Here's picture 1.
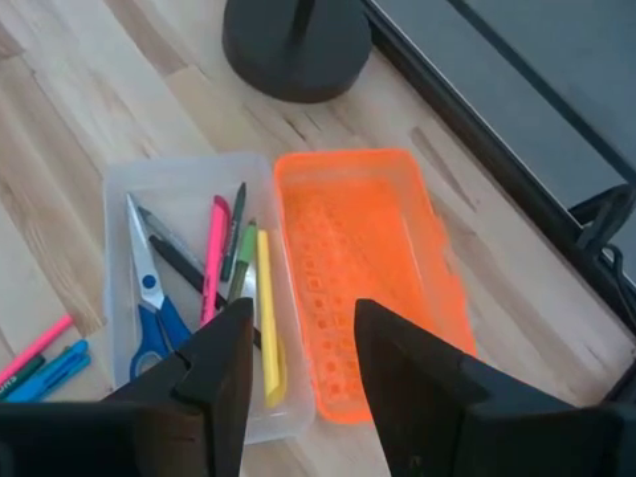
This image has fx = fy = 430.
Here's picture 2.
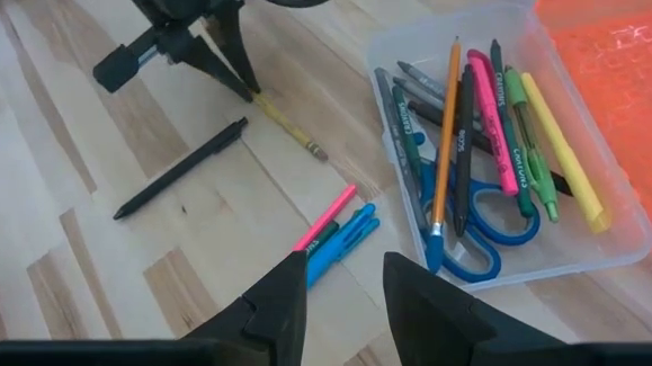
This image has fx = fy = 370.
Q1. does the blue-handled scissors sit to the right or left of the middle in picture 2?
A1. Right.

